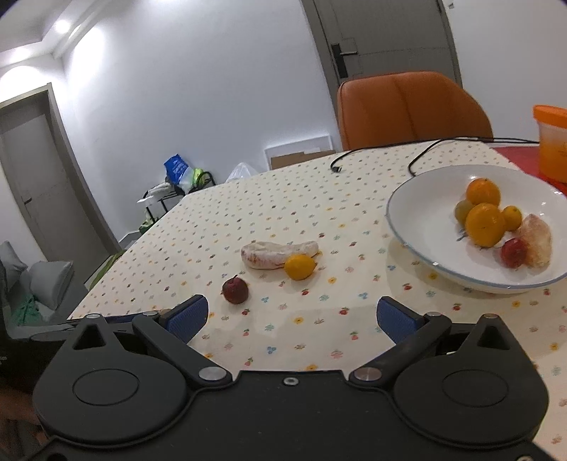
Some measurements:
### How far back from the lens is point (269,63)? Reply in plain English.
Estimated at 1.45 metres.

### What's the range from the camera to point (251,150)? Reply in plain English.
I'd estimate 1.80 metres.

### Find the depth of point (263,69). Reply in plain English.
Depth: 1.47 metres.

### delta depth point (265,81) vs point (236,198)? Reply in plain English.
It's 1.02 metres farther away.

